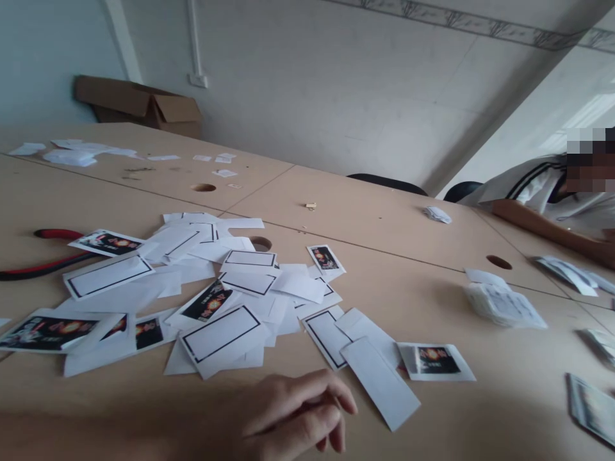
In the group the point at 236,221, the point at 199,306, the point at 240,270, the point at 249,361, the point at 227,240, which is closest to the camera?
the point at 249,361

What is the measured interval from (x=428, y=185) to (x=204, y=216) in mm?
1843

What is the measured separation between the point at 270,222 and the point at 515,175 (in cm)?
102.1

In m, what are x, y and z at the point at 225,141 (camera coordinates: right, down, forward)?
(-0.638, -0.909, 1.579)

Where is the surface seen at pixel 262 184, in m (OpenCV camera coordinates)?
(-0.125, -0.167, 0.556)

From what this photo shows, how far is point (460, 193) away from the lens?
112.0cm

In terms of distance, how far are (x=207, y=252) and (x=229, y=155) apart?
1.913ft

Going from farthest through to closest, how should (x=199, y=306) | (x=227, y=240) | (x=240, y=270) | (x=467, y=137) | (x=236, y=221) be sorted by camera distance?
(x=467, y=137) > (x=236, y=221) > (x=227, y=240) > (x=240, y=270) > (x=199, y=306)

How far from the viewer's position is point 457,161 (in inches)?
58.88

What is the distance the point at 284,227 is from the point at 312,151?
1.496 metres

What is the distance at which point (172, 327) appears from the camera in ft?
0.668

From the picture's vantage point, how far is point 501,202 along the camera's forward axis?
737 mm

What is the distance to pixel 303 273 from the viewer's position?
29.6cm

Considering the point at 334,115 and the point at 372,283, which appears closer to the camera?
the point at 372,283

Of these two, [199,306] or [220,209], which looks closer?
[199,306]

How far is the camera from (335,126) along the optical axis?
59.43 inches

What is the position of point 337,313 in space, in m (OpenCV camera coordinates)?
(0.037, 0.138, 0.252)

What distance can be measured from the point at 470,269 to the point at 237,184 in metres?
0.590

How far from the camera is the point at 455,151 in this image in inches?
57.23

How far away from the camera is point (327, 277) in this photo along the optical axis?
0.301 m

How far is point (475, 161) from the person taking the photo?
247.0 cm

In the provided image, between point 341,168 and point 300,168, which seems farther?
point 341,168

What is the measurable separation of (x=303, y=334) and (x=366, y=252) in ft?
0.716
